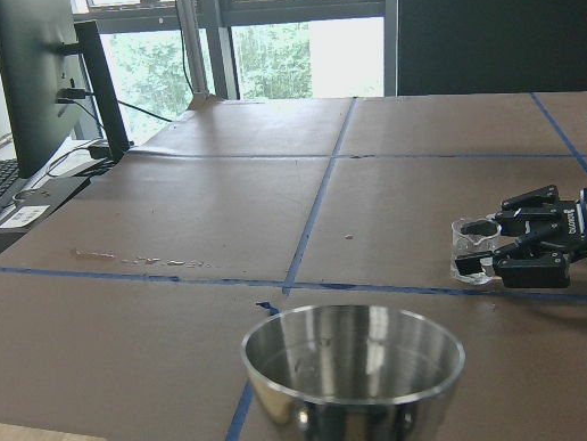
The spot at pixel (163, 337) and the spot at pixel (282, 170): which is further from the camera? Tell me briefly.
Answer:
That would be the spot at pixel (282, 170).
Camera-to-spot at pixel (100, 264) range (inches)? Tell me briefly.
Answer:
The camera is 26.1 inches from the spot at pixel (100, 264).
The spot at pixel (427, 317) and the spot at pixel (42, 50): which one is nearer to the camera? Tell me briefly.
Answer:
Going with the spot at pixel (427, 317).
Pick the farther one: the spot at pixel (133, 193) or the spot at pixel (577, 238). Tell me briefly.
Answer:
Farther: the spot at pixel (133, 193)
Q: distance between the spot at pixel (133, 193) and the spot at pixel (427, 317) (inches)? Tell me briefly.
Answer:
Approximately 21.1 inches.
